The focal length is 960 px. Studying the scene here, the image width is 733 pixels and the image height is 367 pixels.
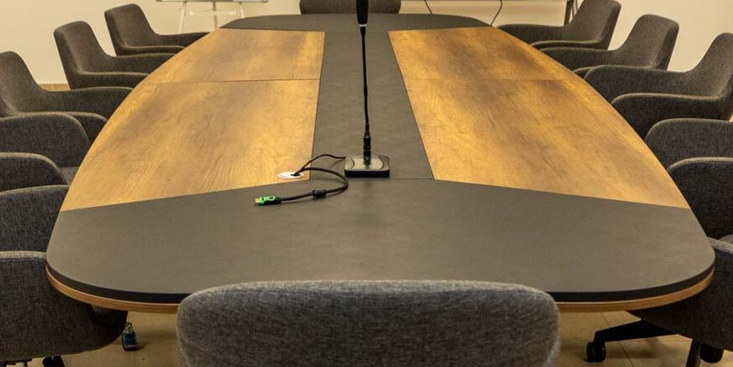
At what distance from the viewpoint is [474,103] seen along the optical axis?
3180mm

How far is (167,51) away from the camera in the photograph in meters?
4.93

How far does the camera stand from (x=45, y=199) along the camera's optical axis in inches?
100

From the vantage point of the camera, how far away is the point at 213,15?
23.6 ft

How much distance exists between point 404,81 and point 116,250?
184 cm

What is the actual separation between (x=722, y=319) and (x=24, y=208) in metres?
1.75

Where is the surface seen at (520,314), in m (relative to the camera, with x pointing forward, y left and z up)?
(1.33, -0.21, -0.18)

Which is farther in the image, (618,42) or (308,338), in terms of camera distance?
(618,42)

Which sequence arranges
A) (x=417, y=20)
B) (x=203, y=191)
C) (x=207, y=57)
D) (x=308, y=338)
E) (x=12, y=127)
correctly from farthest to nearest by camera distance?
(x=417, y=20), (x=207, y=57), (x=12, y=127), (x=203, y=191), (x=308, y=338)

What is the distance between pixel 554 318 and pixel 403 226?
24.8 inches

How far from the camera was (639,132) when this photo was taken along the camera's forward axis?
3.74 m

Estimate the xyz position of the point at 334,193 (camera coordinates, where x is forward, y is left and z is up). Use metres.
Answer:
(2.18, 0.07, -0.02)

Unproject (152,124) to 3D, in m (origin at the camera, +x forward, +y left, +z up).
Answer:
(2.91, 0.65, 0.18)

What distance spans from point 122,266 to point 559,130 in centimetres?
149

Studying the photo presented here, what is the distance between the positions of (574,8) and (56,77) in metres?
3.89

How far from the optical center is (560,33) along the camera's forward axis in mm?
5553

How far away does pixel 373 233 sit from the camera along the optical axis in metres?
1.92

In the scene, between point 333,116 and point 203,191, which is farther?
point 333,116

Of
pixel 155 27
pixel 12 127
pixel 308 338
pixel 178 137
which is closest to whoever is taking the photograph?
pixel 308 338

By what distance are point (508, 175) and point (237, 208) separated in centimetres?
68

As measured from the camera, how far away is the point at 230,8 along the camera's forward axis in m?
7.30

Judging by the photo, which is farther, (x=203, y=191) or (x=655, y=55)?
(x=655, y=55)

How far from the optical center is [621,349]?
3220mm
